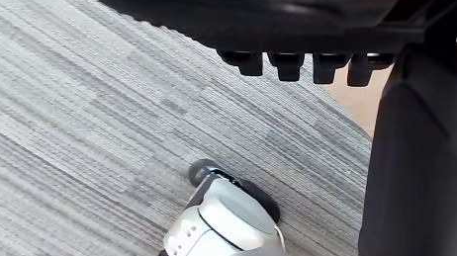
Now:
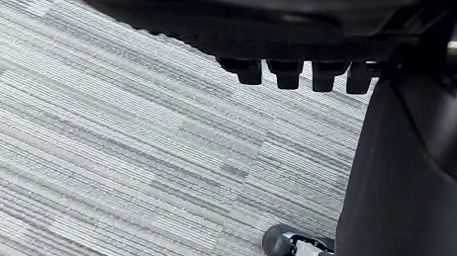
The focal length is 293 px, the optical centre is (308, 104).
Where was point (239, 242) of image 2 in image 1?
[167, 169]
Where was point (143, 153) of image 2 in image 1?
[88, 73]
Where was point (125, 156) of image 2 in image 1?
[70, 72]
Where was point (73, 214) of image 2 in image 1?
[13, 115]
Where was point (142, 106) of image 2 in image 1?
[94, 28]
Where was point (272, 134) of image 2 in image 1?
[216, 81]
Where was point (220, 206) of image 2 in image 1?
[154, 134]
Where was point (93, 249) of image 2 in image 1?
[27, 149]
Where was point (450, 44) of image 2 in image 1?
moved
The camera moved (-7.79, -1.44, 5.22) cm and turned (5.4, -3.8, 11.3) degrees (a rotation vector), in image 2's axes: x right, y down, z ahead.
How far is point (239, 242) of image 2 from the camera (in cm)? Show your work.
Match in image 1: (167, 169)
Lens distortion: small
With the camera's turn undone = (167, 169) rotated by (-5.4, 3.8, -11.3) degrees = (204, 221)
Disparity in x = 204 - 239 = -35 px
Pixels from centre = 204 - 308 = -104 px
Depth = (focal length * move right - pixels from centre * move ahead) / disparity = (293 * (-7.79) - (-104) * 5.22) / (-35) = (-2282.47 - (-542.88)) / (-35) = -1739.59 / (-35) = 49.7 cm
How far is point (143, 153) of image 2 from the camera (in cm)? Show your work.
Match in image 1: (88, 73)
Lens distortion: small
With the camera's turn undone = (88, 73) rotated by (-5.4, 3.8, -11.3) degrees = (118, 141)
Disparity in x = 118 - 143 = -25 px
Pixels from centre = 118 - 308 = -190 px
Depth = (focal length * move right - pixels from centre * move ahead) / disparity = (293 * (-7.79) - (-190) * 5.22) / (-25) = (-2282.47 - (-991.8)) / (-25) = -1290.67 / (-25) = 51.6 cm
